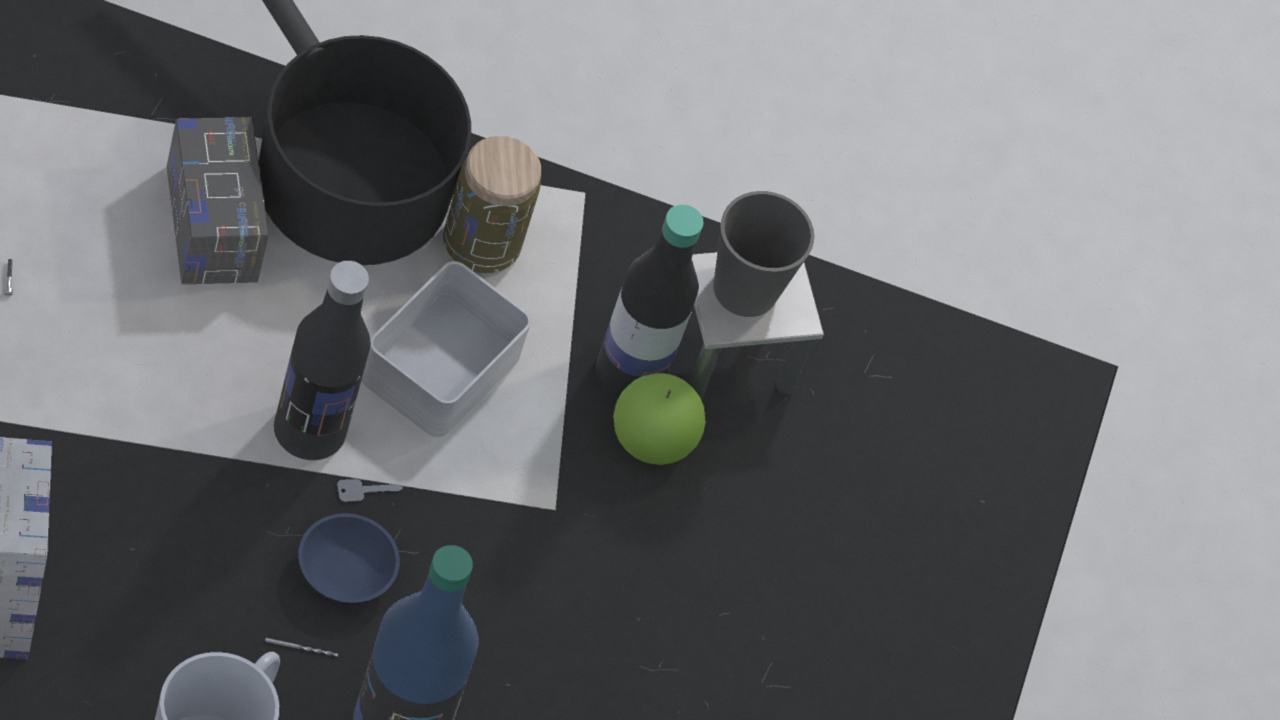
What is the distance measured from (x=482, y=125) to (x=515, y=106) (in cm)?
4.5

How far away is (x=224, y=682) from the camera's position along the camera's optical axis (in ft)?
13.173

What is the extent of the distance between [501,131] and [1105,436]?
2.302 ft

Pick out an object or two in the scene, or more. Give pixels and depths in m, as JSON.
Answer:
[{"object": "jar", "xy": [493, 204], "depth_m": 4.246}, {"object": "bottle", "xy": [423, 648], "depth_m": 3.889}]

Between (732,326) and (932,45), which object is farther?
(932,45)

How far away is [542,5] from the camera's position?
5.484 m

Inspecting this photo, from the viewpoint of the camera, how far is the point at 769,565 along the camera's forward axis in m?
4.235

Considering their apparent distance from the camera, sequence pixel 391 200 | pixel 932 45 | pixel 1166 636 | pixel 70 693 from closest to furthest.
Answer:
pixel 70 693
pixel 391 200
pixel 1166 636
pixel 932 45

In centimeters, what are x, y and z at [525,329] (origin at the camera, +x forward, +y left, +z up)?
(424.5, 9.4, 2.5)

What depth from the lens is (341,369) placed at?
4090 mm

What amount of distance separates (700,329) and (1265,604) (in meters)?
1.208

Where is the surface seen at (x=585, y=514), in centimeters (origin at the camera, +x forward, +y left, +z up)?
(422.8, 4.5, -12.6)

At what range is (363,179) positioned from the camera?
4.354 meters

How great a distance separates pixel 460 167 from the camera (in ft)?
14.013

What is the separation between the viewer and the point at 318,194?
4236mm

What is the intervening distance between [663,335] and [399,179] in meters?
0.300

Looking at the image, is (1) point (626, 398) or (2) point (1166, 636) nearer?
(1) point (626, 398)

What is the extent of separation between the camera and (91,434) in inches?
164.53
